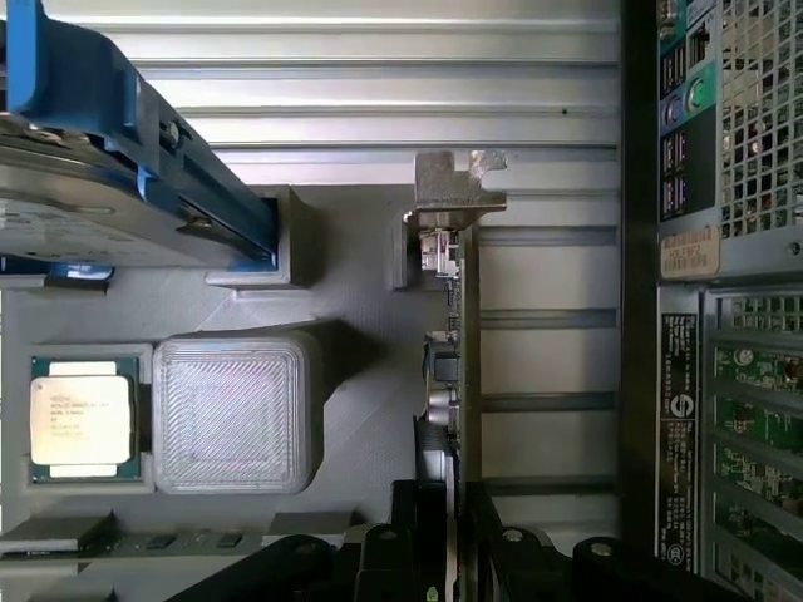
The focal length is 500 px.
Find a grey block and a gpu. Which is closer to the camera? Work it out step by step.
Grey block: pixel (235, 411), depth ≈ 8.2 cm
Gpu: pixel (454, 364), depth ≈ 13.3 cm
Depths: 8.2 < 13.3
Answer: grey block
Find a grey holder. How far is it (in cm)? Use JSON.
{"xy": [364, 325], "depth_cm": 22.3}
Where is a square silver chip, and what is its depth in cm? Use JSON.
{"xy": [82, 417], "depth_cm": 20.2}
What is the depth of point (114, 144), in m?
0.078
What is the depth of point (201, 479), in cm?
8.2
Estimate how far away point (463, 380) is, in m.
0.131
